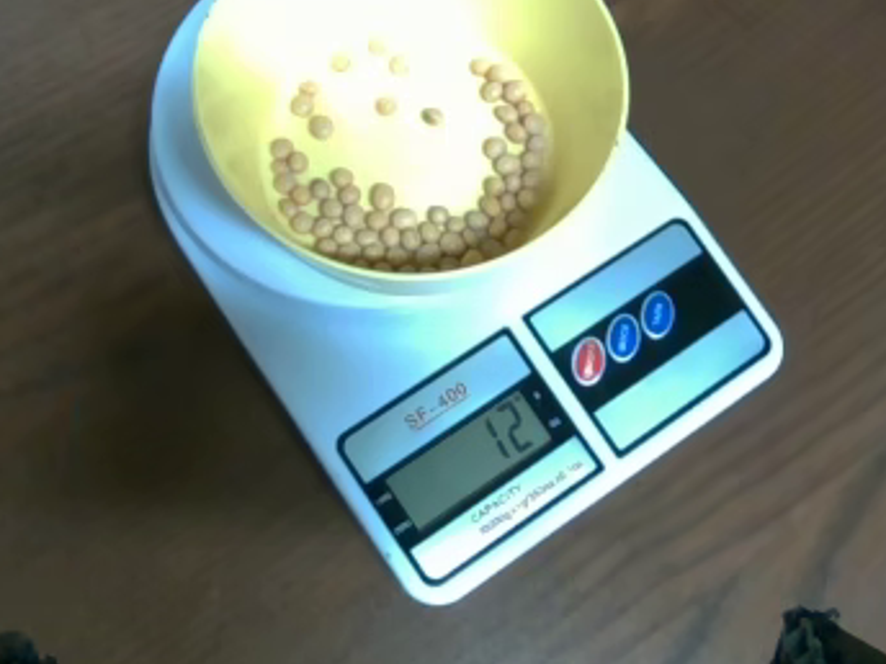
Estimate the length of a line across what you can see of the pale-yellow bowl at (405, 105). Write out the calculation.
Real size: about 11.7 cm
Opposite edges: (197, 105), (627, 105)
Apparent size = 627 - 197 = 430 px
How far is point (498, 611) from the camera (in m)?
0.270
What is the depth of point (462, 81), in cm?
27.6
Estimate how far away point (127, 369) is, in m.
0.288
